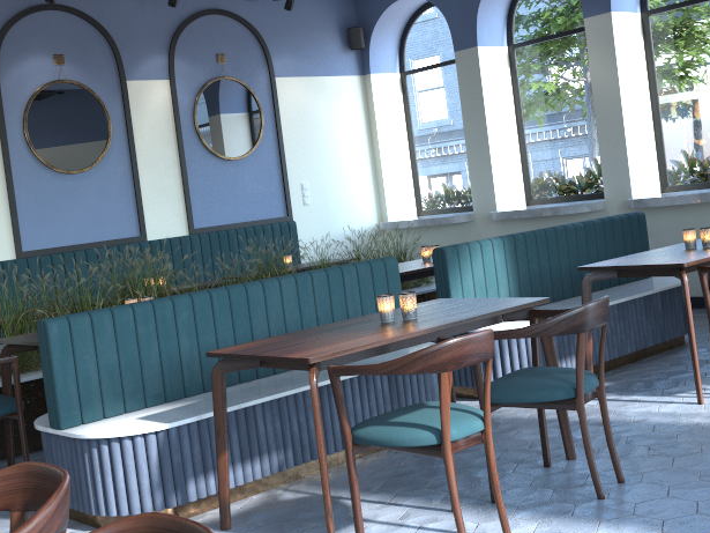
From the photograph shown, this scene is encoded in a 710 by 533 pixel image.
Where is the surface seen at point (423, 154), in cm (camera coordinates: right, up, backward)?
(79, 129, -1180)

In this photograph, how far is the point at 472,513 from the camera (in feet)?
13.7

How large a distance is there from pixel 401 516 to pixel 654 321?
11.0 feet

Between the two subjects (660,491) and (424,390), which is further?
(424,390)

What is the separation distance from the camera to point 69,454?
4603 mm

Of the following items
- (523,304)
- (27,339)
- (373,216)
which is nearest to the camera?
(523,304)

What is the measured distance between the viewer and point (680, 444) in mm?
4808

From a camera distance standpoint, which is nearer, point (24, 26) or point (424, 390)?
point (424, 390)

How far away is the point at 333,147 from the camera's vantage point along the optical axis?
11.3 meters

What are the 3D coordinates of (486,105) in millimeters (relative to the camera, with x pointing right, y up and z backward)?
(1339, 1635, -10405)

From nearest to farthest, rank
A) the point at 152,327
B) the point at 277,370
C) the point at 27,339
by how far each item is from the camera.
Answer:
the point at 152,327
the point at 277,370
the point at 27,339

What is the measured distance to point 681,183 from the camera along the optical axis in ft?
31.0

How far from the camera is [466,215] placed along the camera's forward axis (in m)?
10.6

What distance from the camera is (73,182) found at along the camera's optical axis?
9223 millimetres

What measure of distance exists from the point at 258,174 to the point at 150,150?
1.28 m

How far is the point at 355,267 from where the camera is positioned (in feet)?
18.9

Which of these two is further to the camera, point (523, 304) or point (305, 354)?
point (523, 304)

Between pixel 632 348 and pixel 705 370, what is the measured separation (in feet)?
1.88

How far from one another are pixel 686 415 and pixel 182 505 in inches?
102

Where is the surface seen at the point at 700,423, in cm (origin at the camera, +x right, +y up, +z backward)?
(171, -77, -513)

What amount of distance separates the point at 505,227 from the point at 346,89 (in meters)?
2.49

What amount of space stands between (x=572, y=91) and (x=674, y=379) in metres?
4.65

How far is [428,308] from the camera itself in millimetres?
4889
